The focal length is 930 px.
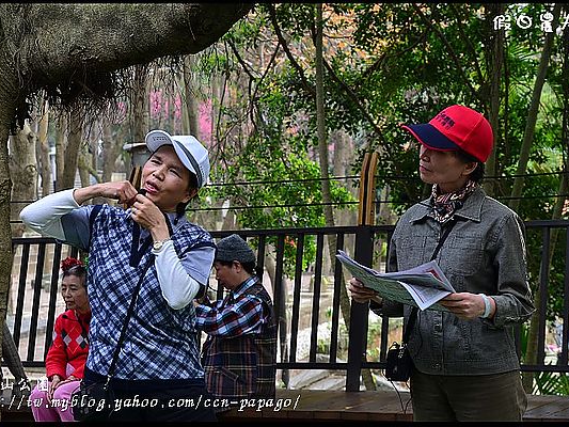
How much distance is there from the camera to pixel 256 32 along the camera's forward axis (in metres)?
9.07

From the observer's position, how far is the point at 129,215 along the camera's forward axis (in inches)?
118

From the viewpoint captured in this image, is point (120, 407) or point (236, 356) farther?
point (236, 356)

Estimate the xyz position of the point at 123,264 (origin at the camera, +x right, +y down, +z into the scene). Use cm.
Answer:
(-51, 16, 290)

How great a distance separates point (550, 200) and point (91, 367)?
20.6 ft

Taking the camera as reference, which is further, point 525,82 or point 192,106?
point 192,106

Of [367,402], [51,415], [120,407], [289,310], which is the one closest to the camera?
[120,407]

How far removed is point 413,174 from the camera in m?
8.49

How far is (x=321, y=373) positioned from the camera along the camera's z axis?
1252cm

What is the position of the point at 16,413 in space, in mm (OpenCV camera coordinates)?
(-1425, 1065, 4907)

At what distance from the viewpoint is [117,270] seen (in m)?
2.89

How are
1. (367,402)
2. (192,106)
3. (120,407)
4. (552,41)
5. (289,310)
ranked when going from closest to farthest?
(120,407)
(367,402)
(552,41)
(192,106)
(289,310)

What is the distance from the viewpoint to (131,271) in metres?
2.88

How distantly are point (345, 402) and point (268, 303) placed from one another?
0.95 m

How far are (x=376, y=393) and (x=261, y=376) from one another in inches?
41.2

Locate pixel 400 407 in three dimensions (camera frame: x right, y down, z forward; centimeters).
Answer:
(62, 103, 493)

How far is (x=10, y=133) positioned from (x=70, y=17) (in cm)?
59

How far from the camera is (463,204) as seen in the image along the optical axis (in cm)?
313

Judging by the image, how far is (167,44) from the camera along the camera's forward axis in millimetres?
2890

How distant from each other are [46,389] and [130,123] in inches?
49.6

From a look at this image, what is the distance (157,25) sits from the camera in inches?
113

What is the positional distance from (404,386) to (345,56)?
4869 mm
